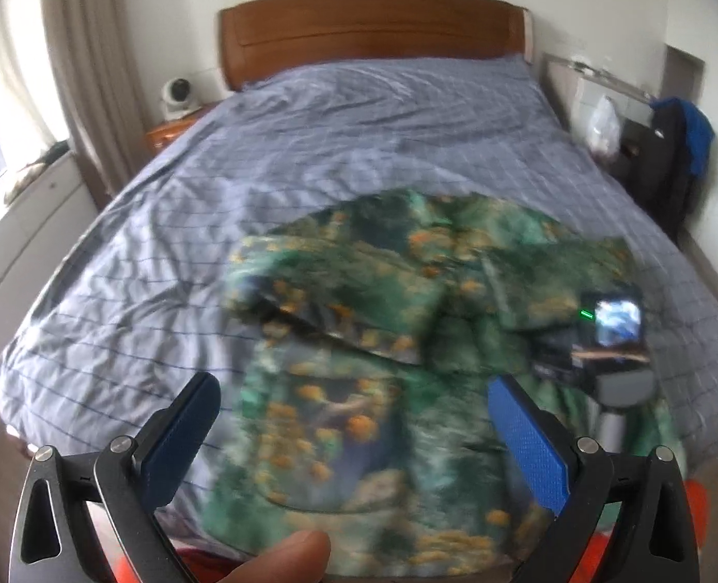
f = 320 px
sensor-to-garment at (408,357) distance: 34 centimeters.
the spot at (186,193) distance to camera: 66 centimeters.
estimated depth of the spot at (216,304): 44 centimeters.
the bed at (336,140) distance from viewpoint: 85 centimeters.
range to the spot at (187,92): 151 centimeters.
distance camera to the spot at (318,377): 33 centimeters.
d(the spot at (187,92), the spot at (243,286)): 196 centimeters.
